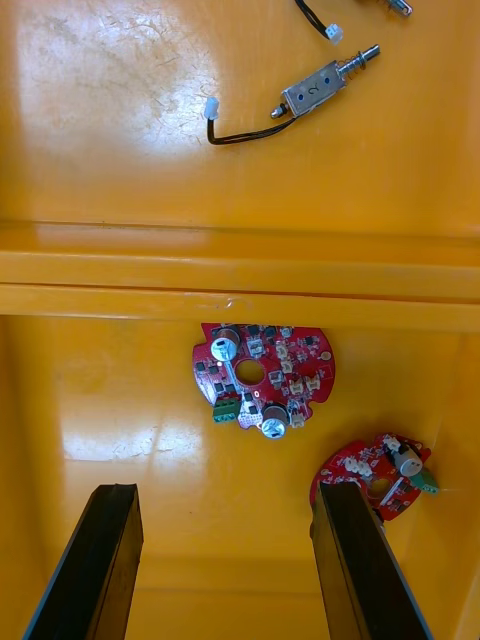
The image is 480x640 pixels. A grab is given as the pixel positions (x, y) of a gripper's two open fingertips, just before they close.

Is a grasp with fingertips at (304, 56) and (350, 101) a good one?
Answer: Yes

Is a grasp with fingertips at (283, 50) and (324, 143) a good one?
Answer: Yes

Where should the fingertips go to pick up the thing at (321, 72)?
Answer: [[304, 53], [337, 119]]

